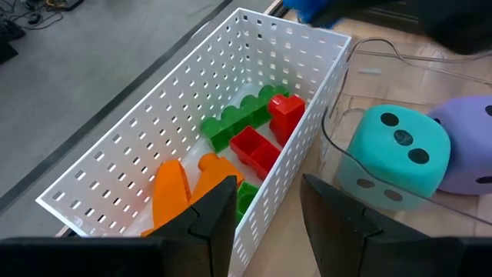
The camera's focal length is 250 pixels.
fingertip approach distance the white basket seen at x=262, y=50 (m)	0.256
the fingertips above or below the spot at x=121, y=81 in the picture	below
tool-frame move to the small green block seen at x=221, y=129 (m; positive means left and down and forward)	(0.045, 0.037, 0.199)
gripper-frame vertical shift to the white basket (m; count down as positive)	-0.056
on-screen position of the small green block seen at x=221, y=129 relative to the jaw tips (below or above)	above
